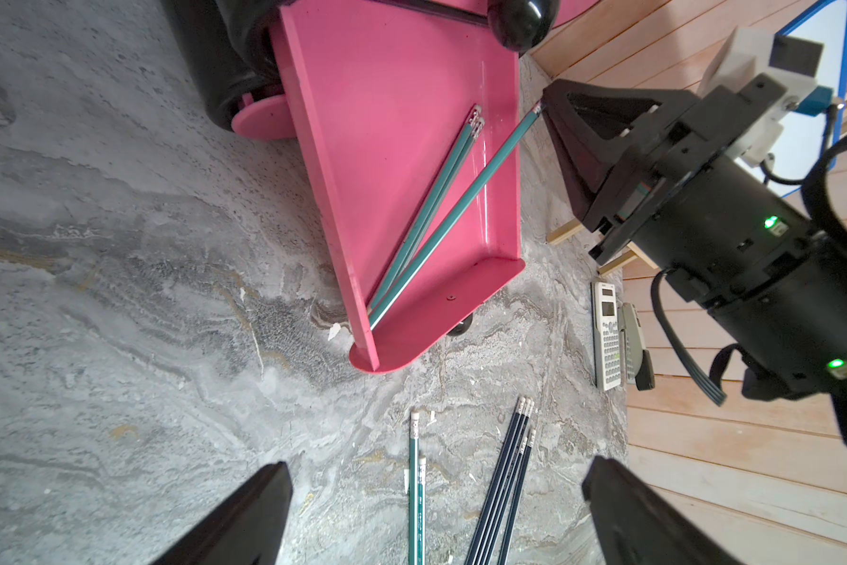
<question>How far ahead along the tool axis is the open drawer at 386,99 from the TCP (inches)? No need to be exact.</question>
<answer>Still 6 inches.</answer>
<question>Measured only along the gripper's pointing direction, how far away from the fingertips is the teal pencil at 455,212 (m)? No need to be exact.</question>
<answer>0.14 metres from the fingertips.</answer>
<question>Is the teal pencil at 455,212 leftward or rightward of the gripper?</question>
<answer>right</answer>
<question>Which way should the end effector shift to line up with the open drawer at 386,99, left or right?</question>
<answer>That's left.</answer>
